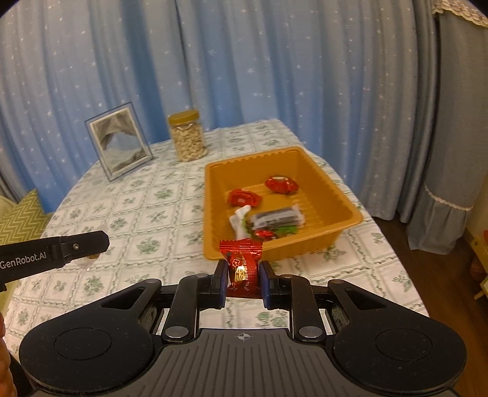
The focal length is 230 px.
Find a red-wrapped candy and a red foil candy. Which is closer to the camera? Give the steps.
Red-wrapped candy: pixel (241, 197), depth ≈ 43.7 cm
Red foil candy: pixel (241, 254), depth ≈ 14.6 cm
Compare the depths: 14.6 < 43.7
Closer to the camera: red foil candy
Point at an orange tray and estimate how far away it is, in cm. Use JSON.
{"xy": [329, 213], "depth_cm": 35.1}
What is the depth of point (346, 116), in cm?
86.4
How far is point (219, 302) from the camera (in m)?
0.087
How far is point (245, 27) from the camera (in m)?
0.663
